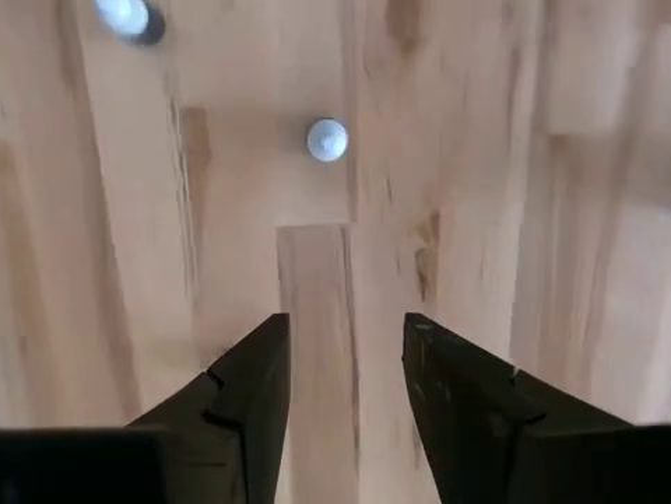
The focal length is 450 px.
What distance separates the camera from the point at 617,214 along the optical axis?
25.0 centimetres

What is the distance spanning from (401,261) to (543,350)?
102mm

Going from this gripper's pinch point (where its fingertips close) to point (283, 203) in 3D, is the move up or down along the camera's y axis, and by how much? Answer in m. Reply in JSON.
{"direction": "up", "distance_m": 0.044}

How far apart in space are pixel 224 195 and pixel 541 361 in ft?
0.674

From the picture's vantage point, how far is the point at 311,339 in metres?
0.256

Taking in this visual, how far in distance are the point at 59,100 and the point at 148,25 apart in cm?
5.7

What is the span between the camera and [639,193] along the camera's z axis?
0.811 ft

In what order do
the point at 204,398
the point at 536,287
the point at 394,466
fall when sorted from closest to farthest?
the point at 204,398 < the point at 536,287 < the point at 394,466

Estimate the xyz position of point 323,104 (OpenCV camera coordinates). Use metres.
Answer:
(-0.006, -0.073, 0.222)

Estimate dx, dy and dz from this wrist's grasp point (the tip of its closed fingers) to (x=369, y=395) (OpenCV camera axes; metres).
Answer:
(0.016, 0.066, 0.160)

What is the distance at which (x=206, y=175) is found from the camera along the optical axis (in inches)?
8.95

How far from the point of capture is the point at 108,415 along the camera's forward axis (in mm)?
261

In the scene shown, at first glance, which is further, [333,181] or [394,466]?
[394,466]

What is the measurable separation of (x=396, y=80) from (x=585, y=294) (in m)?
0.159

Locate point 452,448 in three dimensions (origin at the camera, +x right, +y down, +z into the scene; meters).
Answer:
(0.020, 0.034, 0.078)

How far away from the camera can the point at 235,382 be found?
0.069 m

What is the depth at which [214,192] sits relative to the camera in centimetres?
23.0

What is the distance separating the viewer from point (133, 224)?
9.09 inches

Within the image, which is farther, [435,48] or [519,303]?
[519,303]

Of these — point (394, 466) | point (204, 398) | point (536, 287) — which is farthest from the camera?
point (394, 466)

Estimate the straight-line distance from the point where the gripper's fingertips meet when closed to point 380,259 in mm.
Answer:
139

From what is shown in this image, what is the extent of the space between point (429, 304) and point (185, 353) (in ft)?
0.464

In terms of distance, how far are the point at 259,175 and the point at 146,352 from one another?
121mm

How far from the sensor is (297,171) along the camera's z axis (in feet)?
0.755

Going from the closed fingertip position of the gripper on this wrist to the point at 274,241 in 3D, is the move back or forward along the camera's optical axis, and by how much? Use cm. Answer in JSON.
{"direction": "forward", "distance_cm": 13.0}

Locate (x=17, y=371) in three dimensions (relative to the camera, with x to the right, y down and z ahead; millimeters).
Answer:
(-185, 70, 249)

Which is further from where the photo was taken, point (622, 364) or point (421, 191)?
point (622, 364)
